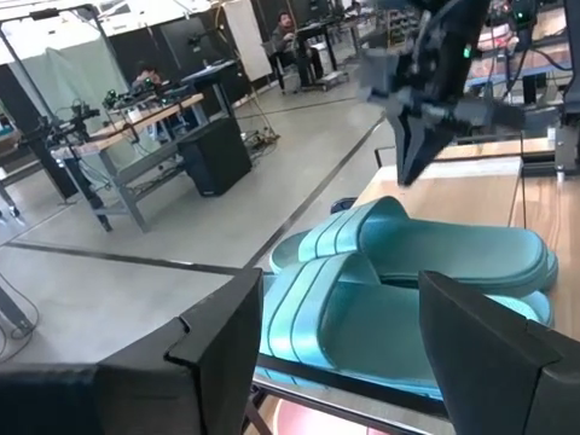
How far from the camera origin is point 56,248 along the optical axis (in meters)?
3.978

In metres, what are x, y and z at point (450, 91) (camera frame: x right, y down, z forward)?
(0.148, -0.117, 0.353)

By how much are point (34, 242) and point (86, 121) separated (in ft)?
5.263

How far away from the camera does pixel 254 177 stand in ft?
13.051

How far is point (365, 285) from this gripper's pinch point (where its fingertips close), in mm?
236

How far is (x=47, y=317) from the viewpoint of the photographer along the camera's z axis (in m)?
2.736

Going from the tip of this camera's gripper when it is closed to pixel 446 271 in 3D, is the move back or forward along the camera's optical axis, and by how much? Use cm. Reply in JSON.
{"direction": "forward", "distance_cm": 20.8}

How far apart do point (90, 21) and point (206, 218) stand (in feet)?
7.825

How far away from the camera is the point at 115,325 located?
7.852 ft

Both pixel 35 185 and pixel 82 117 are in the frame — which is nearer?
pixel 82 117

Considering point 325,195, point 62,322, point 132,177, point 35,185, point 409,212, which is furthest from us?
point 35,185

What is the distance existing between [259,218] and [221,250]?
44.0 centimetres

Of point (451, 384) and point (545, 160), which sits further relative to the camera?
point (545, 160)

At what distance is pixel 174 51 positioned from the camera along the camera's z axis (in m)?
4.210

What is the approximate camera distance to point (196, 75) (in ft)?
13.861

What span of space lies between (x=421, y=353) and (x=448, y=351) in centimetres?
19.2

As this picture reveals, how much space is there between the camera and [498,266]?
298 millimetres

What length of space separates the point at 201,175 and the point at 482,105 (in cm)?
355.2

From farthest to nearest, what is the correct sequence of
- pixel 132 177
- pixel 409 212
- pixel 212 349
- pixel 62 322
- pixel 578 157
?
1. pixel 132 177
2. pixel 62 322
3. pixel 578 157
4. pixel 409 212
5. pixel 212 349

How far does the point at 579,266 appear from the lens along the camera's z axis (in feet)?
1.625

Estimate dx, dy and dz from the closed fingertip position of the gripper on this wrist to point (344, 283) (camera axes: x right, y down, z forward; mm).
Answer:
(33, 38, 235)

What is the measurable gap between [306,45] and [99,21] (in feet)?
9.281

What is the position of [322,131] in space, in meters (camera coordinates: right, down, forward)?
(0.391, -1.037, 4.699)

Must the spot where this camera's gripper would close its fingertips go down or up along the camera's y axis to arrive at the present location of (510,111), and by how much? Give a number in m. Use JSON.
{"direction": "up", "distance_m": 0.114}

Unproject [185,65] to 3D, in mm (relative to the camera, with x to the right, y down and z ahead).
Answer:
(-1125, -1641, 4298)

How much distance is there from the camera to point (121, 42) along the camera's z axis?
4.056 metres
